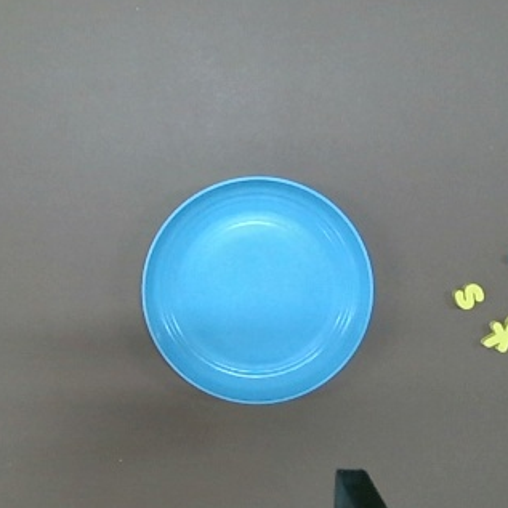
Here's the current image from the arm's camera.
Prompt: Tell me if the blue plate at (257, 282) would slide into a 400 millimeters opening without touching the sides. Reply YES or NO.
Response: YES

